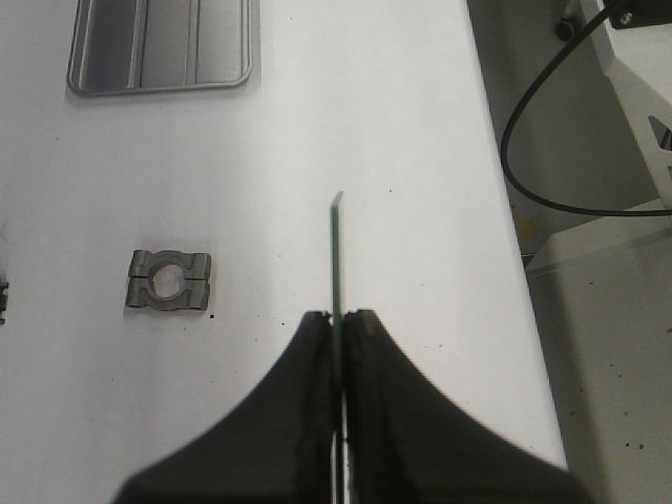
distance from camera to pixel (190, 308)?
=> 33.6 cm
distance from camera to pixel (80, 257)?
=> 36.2 cm
distance from camera to pixel (203, 339)?
=> 33.9 cm
distance from camera to pixel (490, 249)?
=> 35.3 cm
distance from camera to pixel (479, 442)?
=> 6.6 cm
distance from camera to pixel (417, 110)?
=> 39.5 cm
For this image, determine the depth of pixel (109, 251).
=> 36.3 cm
